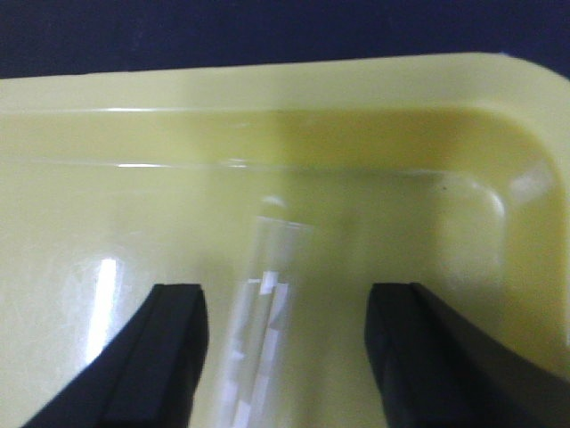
The front-to-back separation from the point at (55, 128) back to the point at (30, 29) is 5.2 centimetres.
From the viewpoint of this photo, the point at (536, 95) is 10.5 centimetres away.
The point at (16, 333) lies at roughly 19.9 centimetres from the camera.
